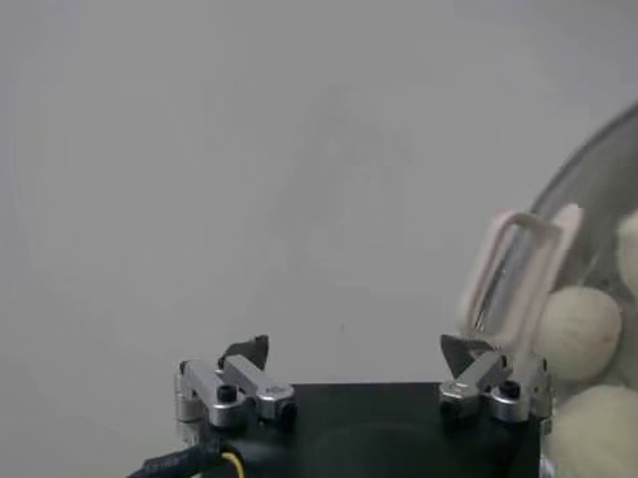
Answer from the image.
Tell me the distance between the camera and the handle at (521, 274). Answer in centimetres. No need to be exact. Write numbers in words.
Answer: thirty-seven centimetres
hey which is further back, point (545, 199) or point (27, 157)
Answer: point (27, 157)
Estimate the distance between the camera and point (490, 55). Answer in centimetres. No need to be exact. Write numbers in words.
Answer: sixty-two centimetres
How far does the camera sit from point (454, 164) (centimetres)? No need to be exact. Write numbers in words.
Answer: sixty-one centimetres
